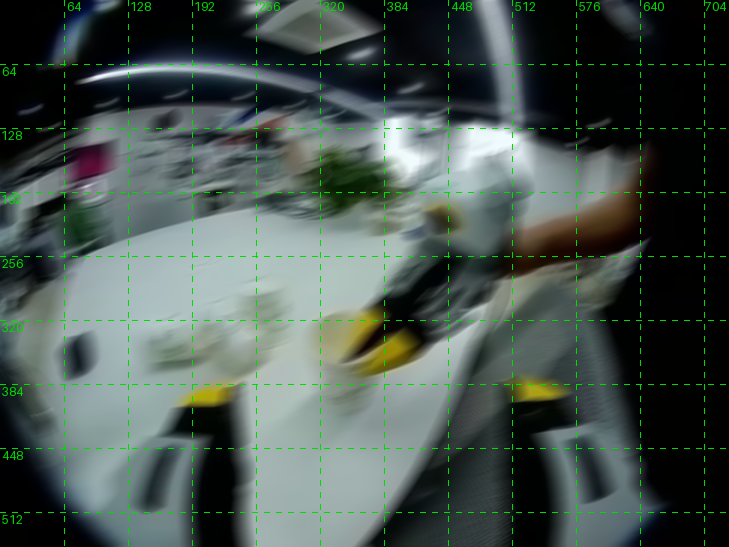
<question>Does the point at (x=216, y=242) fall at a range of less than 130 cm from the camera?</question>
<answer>yes</answer>
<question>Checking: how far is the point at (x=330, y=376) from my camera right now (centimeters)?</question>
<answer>20.2</answer>
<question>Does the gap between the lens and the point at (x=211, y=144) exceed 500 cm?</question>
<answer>no</answer>
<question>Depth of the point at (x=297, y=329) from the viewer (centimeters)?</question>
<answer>36.0</answer>
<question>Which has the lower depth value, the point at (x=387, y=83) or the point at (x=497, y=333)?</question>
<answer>point at (x=497, y=333)</answer>
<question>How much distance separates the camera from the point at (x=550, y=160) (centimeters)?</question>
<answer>376.5</answer>
